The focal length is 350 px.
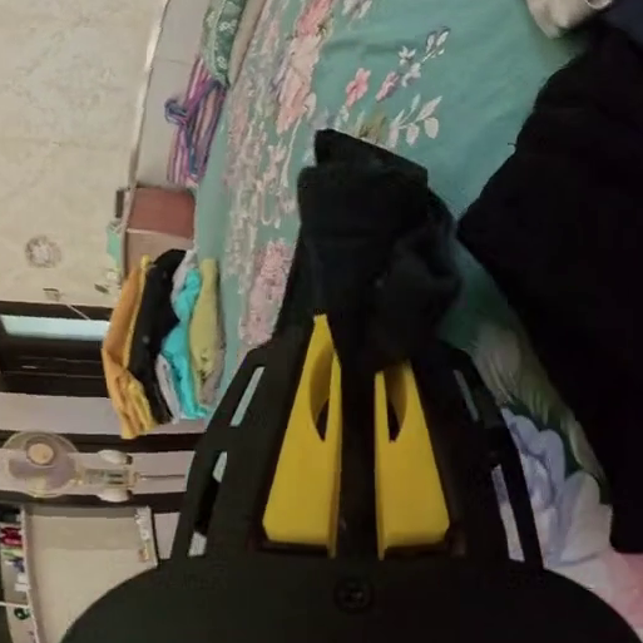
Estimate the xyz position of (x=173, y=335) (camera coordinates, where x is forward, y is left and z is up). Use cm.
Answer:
(71.7, 31.6, -2.9)

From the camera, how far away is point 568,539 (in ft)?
0.354

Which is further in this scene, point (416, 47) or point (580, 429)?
point (416, 47)

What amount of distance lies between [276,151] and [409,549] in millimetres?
535

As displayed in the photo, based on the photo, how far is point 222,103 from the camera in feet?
4.024

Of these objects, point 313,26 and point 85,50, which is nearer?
point 313,26

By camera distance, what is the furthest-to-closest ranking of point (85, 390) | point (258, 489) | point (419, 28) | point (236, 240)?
point (85, 390), point (236, 240), point (419, 28), point (258, 489)

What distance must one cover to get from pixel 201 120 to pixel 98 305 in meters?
1.527

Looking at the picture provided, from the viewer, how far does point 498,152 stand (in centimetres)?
15.6

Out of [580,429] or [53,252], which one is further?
[53,252]

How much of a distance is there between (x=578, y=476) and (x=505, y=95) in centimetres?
18.9

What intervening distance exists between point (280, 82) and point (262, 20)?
536 millimetres

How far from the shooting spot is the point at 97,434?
8.203 ft

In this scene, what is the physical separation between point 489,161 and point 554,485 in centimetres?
16.2

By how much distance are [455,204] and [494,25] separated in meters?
0.119

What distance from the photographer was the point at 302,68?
16.69 inches

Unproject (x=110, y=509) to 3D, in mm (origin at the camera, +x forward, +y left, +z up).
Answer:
(2337, 1723, -1495)

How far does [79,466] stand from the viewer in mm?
1720

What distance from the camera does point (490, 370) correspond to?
0.160m

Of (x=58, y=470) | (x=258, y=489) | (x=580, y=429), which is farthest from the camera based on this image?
(x=58, y=470)

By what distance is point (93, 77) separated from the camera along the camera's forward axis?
1.125m

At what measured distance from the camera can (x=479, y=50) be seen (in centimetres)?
16.2

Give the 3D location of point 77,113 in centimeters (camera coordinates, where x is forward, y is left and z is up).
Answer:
(122.4, 112.7, 92.8)
